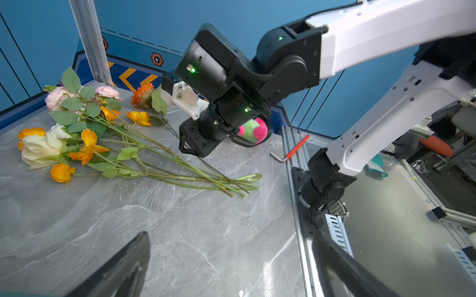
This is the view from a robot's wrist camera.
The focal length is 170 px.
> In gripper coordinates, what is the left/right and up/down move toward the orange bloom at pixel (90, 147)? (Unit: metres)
0.274 m to the left and 0.063 m down
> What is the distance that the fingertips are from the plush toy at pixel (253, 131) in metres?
0.439 m
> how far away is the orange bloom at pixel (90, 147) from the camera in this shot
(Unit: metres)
0.327 m
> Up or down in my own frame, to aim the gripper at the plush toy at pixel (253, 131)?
down
